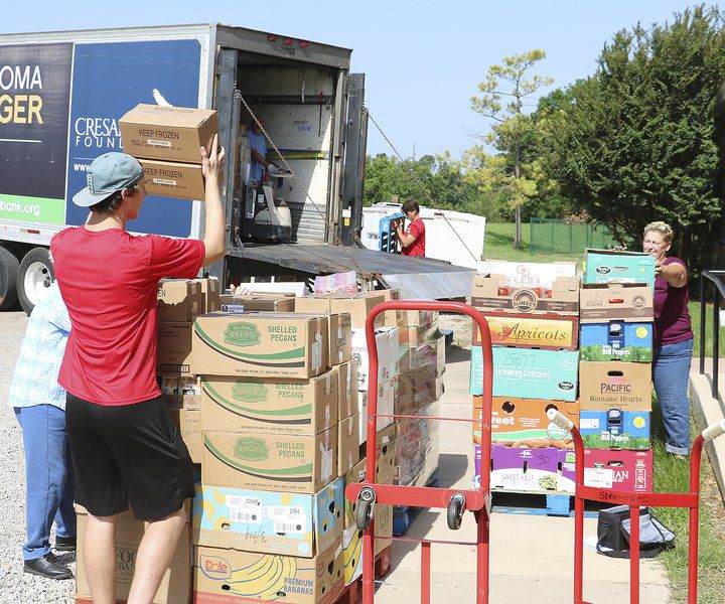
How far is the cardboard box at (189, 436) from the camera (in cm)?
431.2
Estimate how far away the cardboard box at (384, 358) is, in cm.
528.5
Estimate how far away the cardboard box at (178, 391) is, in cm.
431.6
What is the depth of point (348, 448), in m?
4.504
